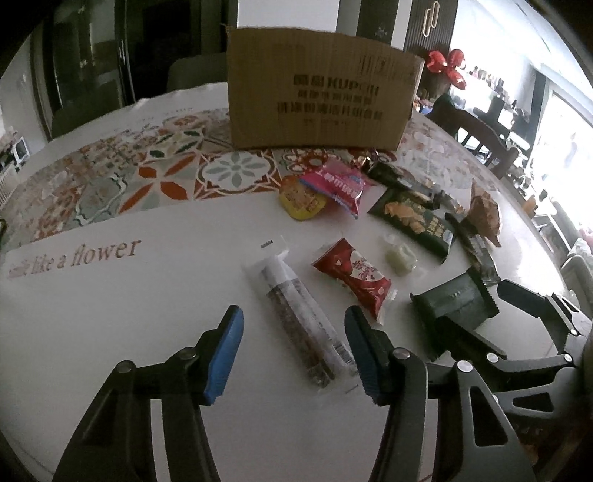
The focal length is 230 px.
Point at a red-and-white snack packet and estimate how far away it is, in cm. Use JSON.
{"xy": [343, 261], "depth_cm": 14.4}
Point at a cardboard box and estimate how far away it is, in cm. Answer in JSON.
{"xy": [301, 87], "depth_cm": 19.5}
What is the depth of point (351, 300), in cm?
14.7
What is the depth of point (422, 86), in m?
1.843
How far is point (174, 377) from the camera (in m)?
0.058
